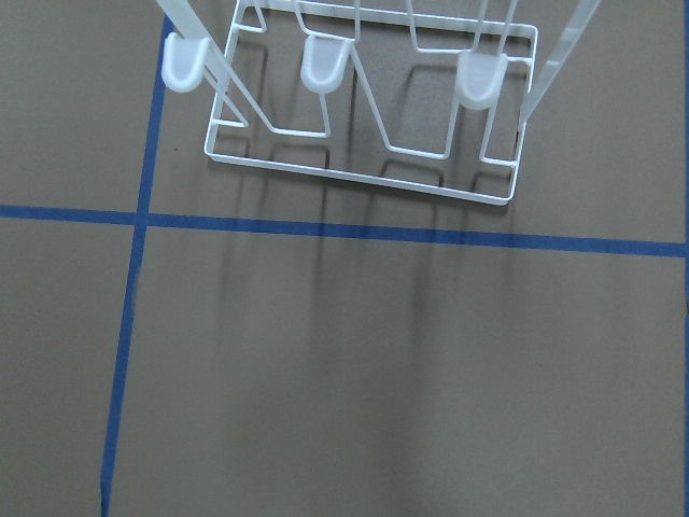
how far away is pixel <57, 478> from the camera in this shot ~366 mm
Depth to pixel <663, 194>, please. ~347 mm
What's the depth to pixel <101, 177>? ~393 mm
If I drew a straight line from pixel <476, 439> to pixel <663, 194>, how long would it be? ~215 mm
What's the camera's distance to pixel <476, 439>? ~339 mm
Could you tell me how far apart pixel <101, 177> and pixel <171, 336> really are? ~139 mm
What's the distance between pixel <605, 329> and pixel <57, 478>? ~408 mm
